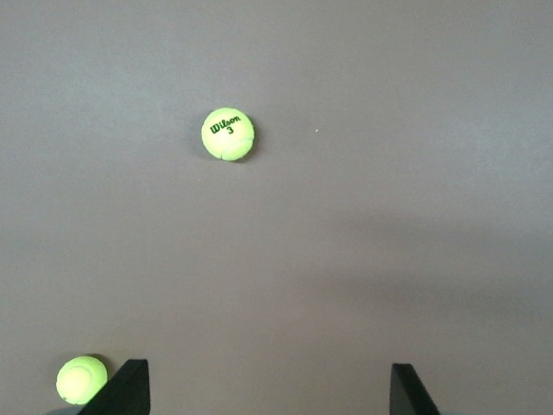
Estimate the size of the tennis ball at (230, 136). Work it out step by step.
True size: about 6.7 cm
Opposite edges: (209, 115), (246, 152)
Apparent size = sqrt((246 - 209)^2 + (152 - 115)^2) = 52 px
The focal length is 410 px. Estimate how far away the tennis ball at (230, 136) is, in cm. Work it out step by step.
Distance = focal length * true size / apparent size = 410 * 6.7 / 52 = 52.8 cm
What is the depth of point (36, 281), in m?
0.607
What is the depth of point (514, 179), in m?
0.604
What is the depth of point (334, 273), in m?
0.620
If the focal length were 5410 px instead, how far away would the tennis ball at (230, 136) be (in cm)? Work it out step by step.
Distance = focal length * true size / apparent size = 5410 * 6.7 / 52 = 697.1 cm
